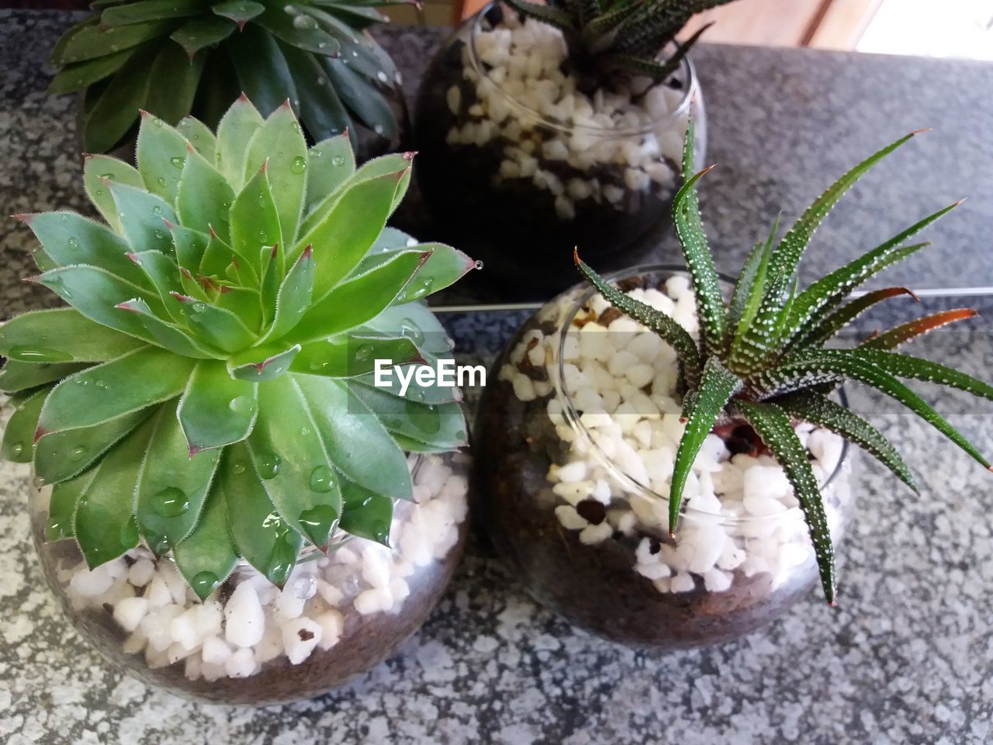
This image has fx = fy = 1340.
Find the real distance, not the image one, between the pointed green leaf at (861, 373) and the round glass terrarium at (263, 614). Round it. 17 centimetres
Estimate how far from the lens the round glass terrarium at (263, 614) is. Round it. 35 centimetres
